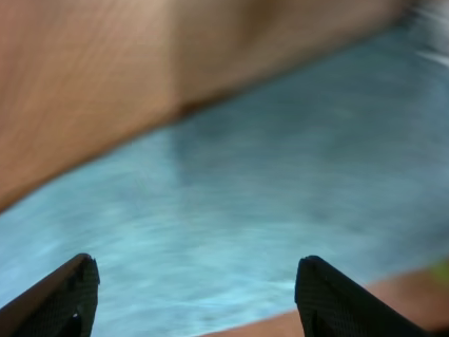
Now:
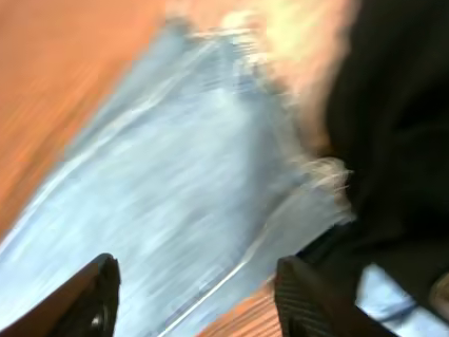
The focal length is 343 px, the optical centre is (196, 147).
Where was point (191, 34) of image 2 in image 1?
out of view
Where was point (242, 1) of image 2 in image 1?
out of view
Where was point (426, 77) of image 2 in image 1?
out of view
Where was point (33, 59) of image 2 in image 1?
out of view
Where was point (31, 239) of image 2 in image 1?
out of view
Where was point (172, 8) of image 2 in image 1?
out of view
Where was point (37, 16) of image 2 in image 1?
out of view
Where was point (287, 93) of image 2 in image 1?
out of view
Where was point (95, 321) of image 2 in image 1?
on the gripper
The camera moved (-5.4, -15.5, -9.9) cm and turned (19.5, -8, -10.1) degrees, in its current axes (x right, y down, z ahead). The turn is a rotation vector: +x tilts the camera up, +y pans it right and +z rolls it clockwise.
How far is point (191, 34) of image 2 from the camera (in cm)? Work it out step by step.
In image 1: out of view, so can't triangulate
Estimated depth ≈ 20.7 cm
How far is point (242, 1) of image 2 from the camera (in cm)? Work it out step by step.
In image 1: out of view, so can't triangulate
Estimated depth ≈ 19.3 cm
